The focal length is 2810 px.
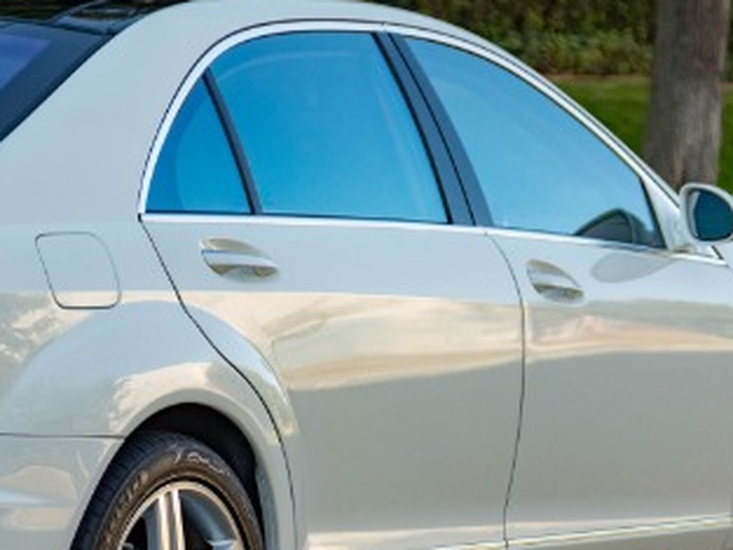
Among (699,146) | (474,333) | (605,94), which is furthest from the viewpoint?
(605,94)

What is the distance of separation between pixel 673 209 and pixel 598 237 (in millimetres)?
396

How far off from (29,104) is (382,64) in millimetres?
1264

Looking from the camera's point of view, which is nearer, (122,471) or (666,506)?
(122,471)

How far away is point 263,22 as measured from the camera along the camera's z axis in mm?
6060

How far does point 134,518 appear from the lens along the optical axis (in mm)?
5182

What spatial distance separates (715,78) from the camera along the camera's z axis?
18.8 meters

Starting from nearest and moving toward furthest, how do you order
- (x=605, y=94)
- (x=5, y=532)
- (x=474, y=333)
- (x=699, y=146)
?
(x=5, y=532) < (x=474, y=333) < (x=699, y=146) < (x=605, y=94)

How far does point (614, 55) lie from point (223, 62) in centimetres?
2038

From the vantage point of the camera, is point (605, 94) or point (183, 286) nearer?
point (183, 286)

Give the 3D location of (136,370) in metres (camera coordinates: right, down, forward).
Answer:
(-0.42, 0.18, 5.16)

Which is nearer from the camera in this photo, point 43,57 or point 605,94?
point 43,57

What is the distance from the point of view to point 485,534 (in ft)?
20.7

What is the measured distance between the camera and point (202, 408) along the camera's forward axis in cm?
544

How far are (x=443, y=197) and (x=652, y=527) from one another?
1.14 metres

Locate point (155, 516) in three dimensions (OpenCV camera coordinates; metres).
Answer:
(-0.40, 0.46, 5.30)

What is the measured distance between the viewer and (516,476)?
6.35 m

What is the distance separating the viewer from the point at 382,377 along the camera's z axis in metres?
5.87

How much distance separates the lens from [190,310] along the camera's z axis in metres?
5.36

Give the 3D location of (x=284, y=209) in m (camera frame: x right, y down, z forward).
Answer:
(-0.17, -0.14, 5.81)

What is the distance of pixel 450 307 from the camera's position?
6094mm

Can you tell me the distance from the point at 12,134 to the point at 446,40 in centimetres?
167

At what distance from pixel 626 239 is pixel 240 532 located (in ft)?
5.96
